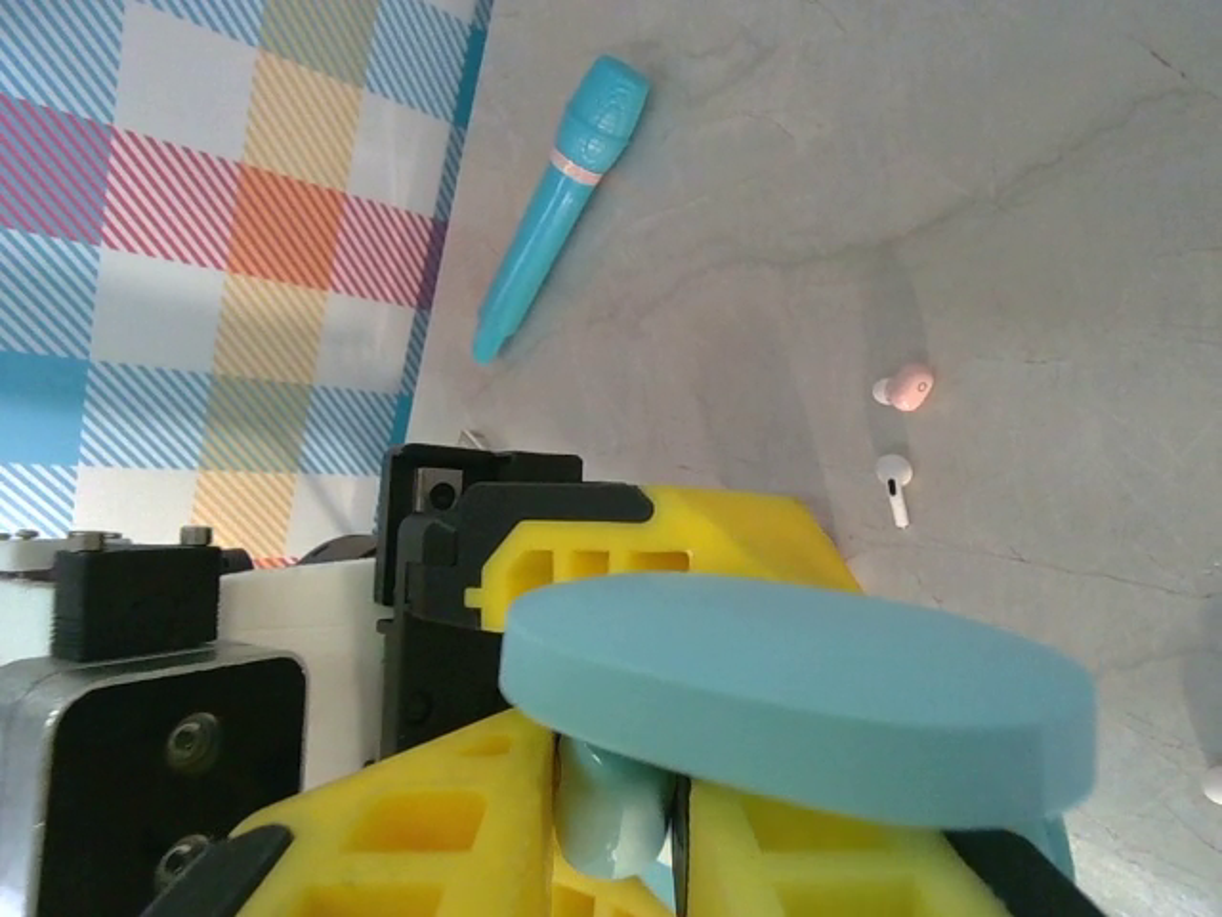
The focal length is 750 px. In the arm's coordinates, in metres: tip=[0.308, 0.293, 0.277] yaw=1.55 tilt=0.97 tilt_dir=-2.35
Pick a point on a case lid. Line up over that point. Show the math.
Case lid: pixel (802, 698)
Where the gripper would land: (1142, 621)
Error right in the picture ≈ 0.037 m (as if seen from straight overhead; perspective puts the point's pixel left of the landing spot)
Error up in the picture ≈ 0.011 m (as if seen from straight overhead; perspective puts the point's pixel below the landing spot)
Picture right, in the arm's axes = (cos(yaw), sin(yaw)) = (cos(1.55), sin(1.55)) = (0.021, 1.000)
Picture up, in the arm's axes = (-sin(yaw), cos(yaw)) = (-1.000, 0.021)
Move = error right × picture right + error up × picture up = 0.037 × (0.021, 1.000) + 0.011 × (-1.000, 0.021) = (-0.010, 0.037) m
Goal = tip + move = (0.308, 0.293) + (-0.010, 0.037) = (0.298, 0.330) m
Length of the move = √((-0.010)² + 0.037²) = 0.038 m
Already lined up (within 0.02 m)? 0.038 ≥ 0.02, so no
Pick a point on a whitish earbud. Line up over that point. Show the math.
Whitish earbud: pixel (892, 486)
Where the gripper would land: (1142, 621)
Error right in the picture ≈ -0.087 m
Error up in the picture ≈ 0.057 m
Picture right, in the arm's axes = (cos(yaw), sin(yaw)) = (cos(1.55), sin(1.55)) = (0.021, 1.000)
Picture up, in the arm's axes = (-sin(yaw), cos(yaw)) = (-1.000, 0.021)
Move = error right × picture right + error up × picture up = -0.087 × (0.021, 1.000) + 0.057 × (-1.000, 0.021) = (-0.059, -0.086) m
Goal = tip + move = (0.308, 0.293) + (-0.059, -0.086) = (0.249, 0.207) m
Length of the move = √((-0.059)² + (-0.086)²) = 0.104 m
Already lined up (within 0.02 m)? 0.104 ≥ 0.02, so no
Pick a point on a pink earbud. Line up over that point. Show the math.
Pink earbud: pixel (905, 390)
Where the gripper would land: (1142, 621)
Error right in the picture ≈ -0.075 m
Error up in the picture ≈ 0.097 m
Picture right, in the arm's axes = (cos(yaw), sin(yaw)) = (cos(1.55), sin(1.55)) = (0.021, 1.000)
Picture up, in the arm's axes = (-sin(yaw), cos(yaw)) = (-1.000, 0.021)
Move = error right × picture right + error up × picture up = -0.075 × (0.021, 1.000) + 0.097 × (-1.000, 0.021) = (-0.099, -0.073) m
Goal = tip + move = (0.308, 0.293) + (-0.099, -0.073) = (0.209, 0.220) m
Length of the move = √((-0.099)² + (-0.073)²) = 0.123 m
Already lined up (within 0.02 m)? 0.123 ≥ 0.02, so no
